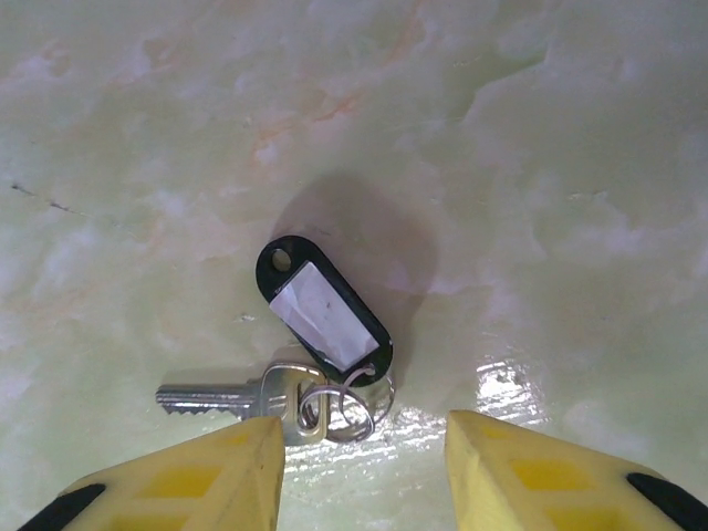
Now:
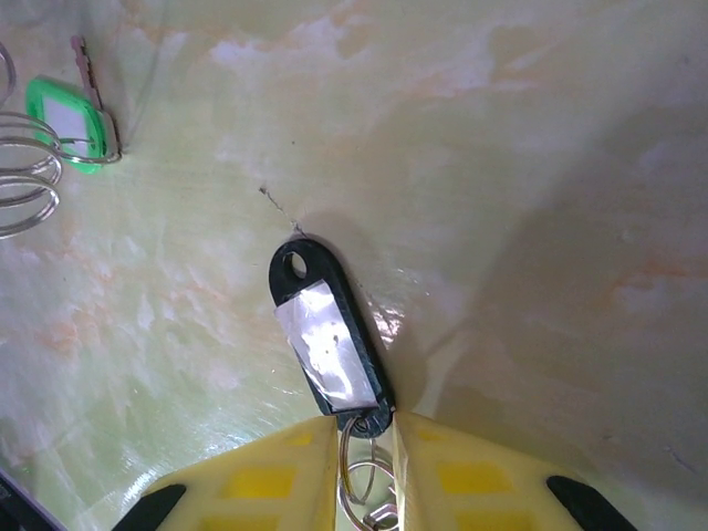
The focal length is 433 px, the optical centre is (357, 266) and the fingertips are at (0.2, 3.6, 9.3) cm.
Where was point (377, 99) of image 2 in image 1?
[88, 95]
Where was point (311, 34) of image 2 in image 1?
[28, 67]
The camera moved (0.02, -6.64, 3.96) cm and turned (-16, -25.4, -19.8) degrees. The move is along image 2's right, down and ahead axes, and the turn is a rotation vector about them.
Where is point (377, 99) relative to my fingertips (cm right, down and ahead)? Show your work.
Match in image 1: (88, 95)
Lens distortion: small
Corrected for the turn = (88, 95) rotated by (16, 25.4, 19.8) degrees = (375, -86)
Parallax in y = -86 - 99 = -185 px
Pixels from centre = -86 - 266 = -352 px
Depth = (focal length * move down - pixels from centre * move ahead) / parallax = (433 * (-6.64) - (-352) * 3.96) / (-185) = (-2875.12 - (-1393.92)) / (-185) = -1481.2 / (-185) = 8.0 cm
Right of the camera = (x - centre x) * depth / focal length = (377 - 357) * 8.0 / 433 = 0.4 cm
Down from the camera = (y - centre y) * depth / focal length = (99 - 266) * 8.0 / 433 = -3.1 cm
From the fingertips = (right, down, depth) - fingertips = (0.4, -3.1, 8.0) - (0.2, 3.6, 9.3) = (0.2, -6.7, -1.3) cm
Between the fingers? no
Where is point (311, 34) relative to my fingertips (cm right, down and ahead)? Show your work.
Match in image 1: (28, 67)
Lens distortion: small
Corrected for the turn = (28, 67) rotated by (16, 25.4, 19.8) degrees = (330, -124)
Parallax in y = -124 - 34 = -158 px
Pixels from centre = -124 - 266 = -390 px
Depth = (focal length * move down - pixels from centre * move ahead) / parallax = (433 * (-6.64) - (-390) * 3.96) / (-158) = (-2875.12 - (-1544.4)) / (-158) = -1330.72 / (-158) = 8.4 cm
Right of the camera = (x - centre x) * depth / focal length = (311 - 357) * 8.4 / 433 = -0.9 cm
Down from the camera = (y - centre y) * depth / focal length = (34 - 266) * 8.4 / 433 = -4.5 cm
From the fingertips = (right, down, depth) - fingertips = (-0.9, -4.5, 8.4) - (0.2, 3.6, 9.3) = (-1.1, -8.1, -0.9) cm
Between the fingers? no
